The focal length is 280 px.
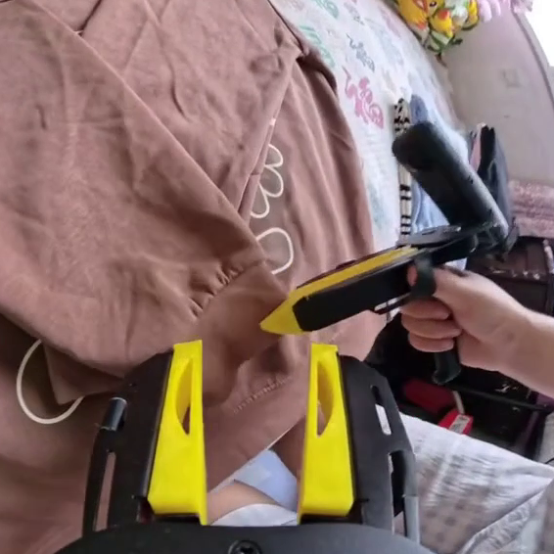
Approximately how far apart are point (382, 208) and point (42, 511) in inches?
21.69

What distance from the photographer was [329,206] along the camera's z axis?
31.5 centimetres

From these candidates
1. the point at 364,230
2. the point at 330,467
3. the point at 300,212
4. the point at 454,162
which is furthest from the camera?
the point at 364,230

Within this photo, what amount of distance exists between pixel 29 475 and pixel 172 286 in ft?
0.56

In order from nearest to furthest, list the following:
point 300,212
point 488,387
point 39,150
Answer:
point 39,150 → point 300,212 → point 488,387

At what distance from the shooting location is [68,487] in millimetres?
118

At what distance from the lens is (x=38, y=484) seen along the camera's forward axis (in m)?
0.10

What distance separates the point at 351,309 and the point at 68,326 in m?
0.17

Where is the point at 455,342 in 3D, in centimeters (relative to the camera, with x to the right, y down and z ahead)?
(14.1, 4.4, 18.7)

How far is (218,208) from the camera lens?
20.2 centimetres

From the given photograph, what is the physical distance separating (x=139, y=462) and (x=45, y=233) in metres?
0.15

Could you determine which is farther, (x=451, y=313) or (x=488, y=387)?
(x=488, y=387)

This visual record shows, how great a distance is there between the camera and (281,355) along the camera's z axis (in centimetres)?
24.5

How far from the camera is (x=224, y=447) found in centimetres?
20.8

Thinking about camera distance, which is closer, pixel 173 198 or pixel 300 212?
pixel 173 198

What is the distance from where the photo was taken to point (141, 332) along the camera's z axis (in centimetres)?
16.6

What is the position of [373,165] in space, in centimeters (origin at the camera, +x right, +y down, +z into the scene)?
(15.4, -18.2, 42.2)

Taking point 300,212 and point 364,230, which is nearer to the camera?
point 300,212

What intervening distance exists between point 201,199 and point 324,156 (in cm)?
18.7

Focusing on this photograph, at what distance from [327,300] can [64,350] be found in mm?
161

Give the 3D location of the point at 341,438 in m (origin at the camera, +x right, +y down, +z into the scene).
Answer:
(0.020, 0.046, 0.071)

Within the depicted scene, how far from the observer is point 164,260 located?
0.603 ft

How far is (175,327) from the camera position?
17.8cm
